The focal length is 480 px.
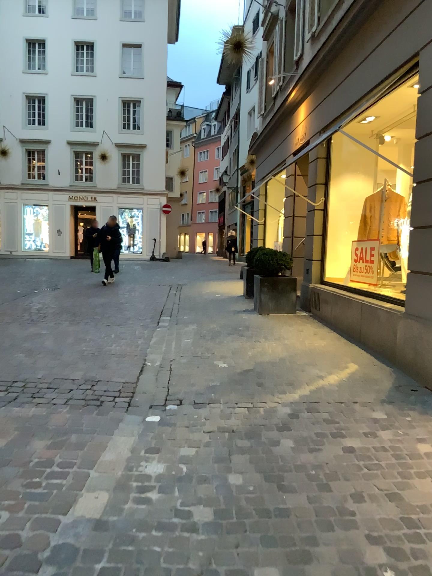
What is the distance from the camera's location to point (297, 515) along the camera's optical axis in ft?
7.03

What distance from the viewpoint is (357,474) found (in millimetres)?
2494

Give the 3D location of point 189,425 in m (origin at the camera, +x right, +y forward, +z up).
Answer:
(-0.17, 3.15, -0.94)

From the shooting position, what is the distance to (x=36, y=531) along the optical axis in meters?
1.97

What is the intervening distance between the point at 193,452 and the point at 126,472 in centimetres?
43

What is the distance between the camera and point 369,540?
6.47 ft

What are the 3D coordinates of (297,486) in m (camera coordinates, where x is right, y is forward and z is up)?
(0.41, 2.39, -1.02)

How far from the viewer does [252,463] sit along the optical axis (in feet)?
8.64

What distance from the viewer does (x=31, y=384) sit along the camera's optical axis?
12.4ft

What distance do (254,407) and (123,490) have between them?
1384 millimetres

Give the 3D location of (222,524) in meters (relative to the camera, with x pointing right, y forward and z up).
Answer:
(0.03, 2.07, -1.05)

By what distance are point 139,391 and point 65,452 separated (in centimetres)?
112

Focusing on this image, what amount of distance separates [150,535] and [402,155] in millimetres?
3846

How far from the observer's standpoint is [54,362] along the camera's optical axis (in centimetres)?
440

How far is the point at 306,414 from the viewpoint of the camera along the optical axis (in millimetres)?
3361

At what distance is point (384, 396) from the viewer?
3727 mm
